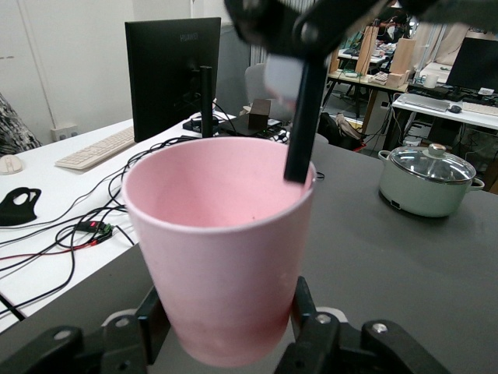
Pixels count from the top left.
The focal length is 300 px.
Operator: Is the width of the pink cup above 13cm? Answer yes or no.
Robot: no
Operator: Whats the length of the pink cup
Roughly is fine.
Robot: 10cm
